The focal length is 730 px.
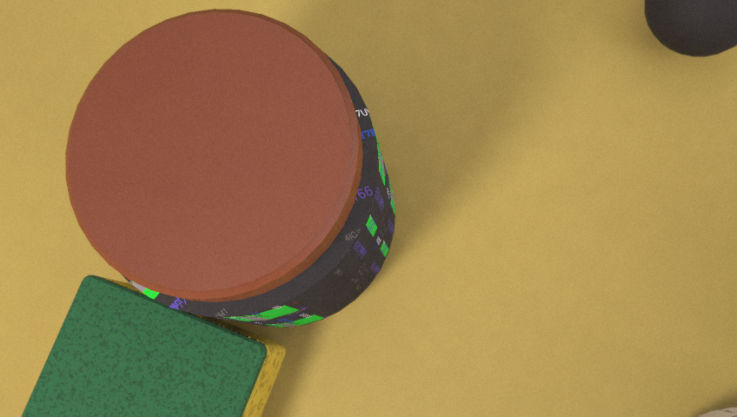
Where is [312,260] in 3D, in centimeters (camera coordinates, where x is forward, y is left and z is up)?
(20.0, 1.5, -1.4)

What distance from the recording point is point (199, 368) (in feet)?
0.842

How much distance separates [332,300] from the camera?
25.3cm

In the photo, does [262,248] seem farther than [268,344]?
No

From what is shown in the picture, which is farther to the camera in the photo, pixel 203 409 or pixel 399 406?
pixel 399 406

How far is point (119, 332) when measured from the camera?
0.860 ft

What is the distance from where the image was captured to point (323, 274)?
0.209 m

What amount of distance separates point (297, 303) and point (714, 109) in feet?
0.619

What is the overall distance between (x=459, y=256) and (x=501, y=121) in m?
0.059

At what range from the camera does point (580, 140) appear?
0.974ft

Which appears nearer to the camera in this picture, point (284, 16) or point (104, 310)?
point (104, 310)

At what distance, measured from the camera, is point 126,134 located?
202 millimetres

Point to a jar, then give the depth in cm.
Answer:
(231,171), 19.7 cm

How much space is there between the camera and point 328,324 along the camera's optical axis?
293 mm

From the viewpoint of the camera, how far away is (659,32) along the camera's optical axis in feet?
0.921

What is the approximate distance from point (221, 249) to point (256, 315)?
0.033 m

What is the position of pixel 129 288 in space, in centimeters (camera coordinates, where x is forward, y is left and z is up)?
(27.0, 8.8, -3.0)

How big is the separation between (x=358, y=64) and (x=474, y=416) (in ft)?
0.498
